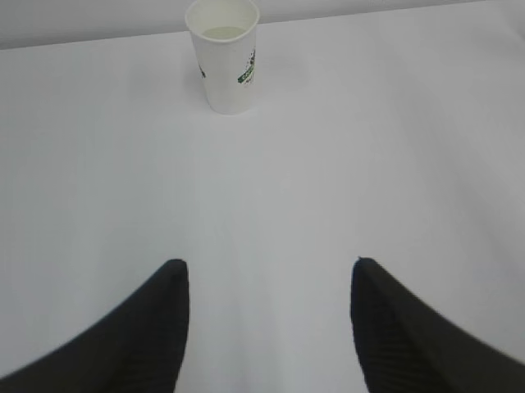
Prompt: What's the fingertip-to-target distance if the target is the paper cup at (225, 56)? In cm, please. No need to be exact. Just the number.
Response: 35

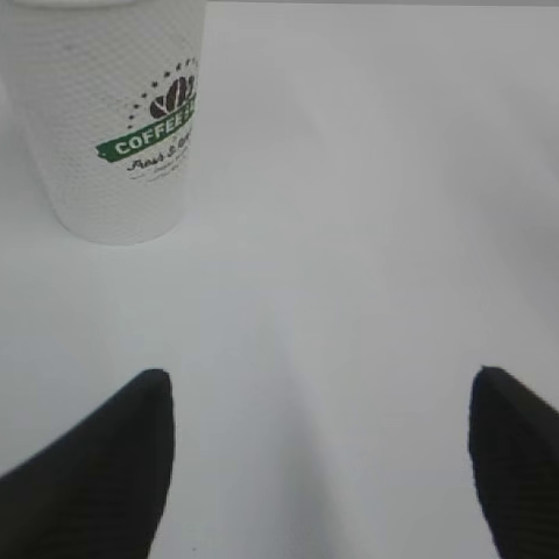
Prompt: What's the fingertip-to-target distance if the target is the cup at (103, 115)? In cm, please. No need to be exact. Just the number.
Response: 13

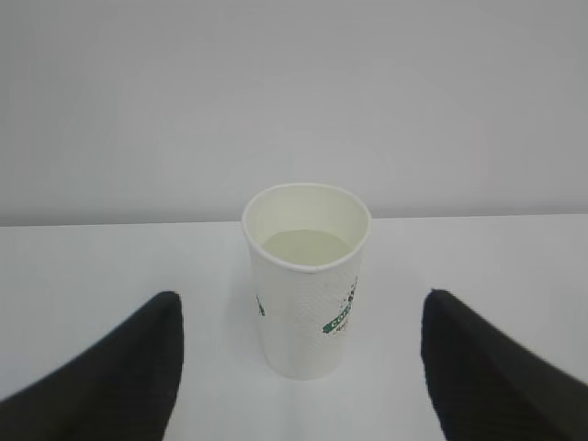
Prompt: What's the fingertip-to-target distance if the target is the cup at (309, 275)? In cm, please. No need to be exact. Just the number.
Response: 12

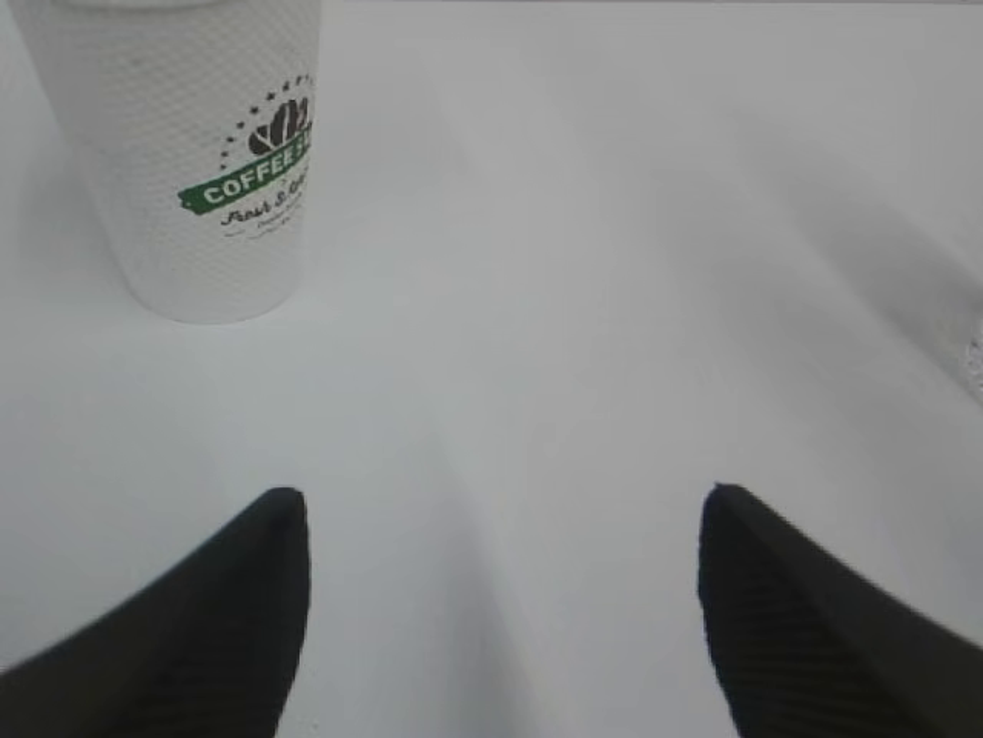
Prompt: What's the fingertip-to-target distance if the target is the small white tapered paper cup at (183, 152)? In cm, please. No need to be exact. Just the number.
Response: 13

